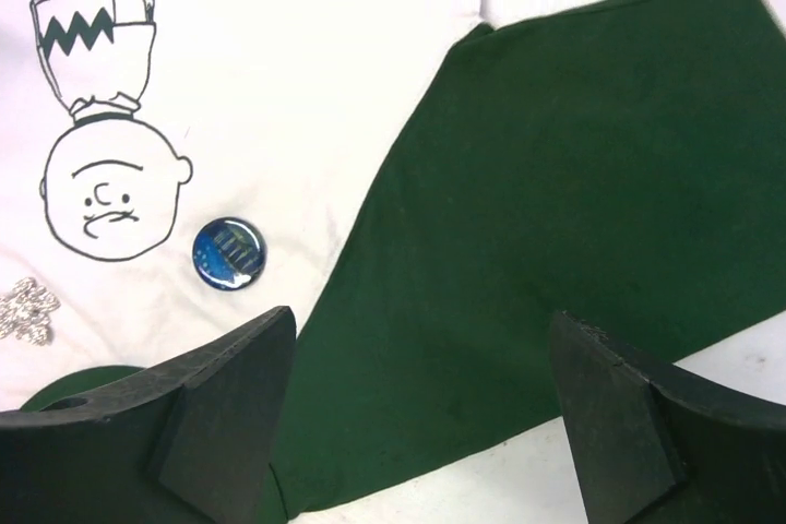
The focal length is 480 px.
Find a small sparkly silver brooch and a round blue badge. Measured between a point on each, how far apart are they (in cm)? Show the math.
Small sparkly silver brooch: at (20, 308), depth: about 30.1 cm
Round blue badge: at (229, 248), depth: about 28.0 cm
Gap across the image: about 15.0 cm
Depth gap = 30.1 - 28.0 = 2.1 cm
Total distance = sqrt(gap across the image^2 + depth gap^2) = sqrt(15.0^2 + 2.1^2) = 15.1 cm
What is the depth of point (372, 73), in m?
0.268
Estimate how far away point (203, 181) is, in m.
0.284
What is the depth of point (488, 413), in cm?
26.9
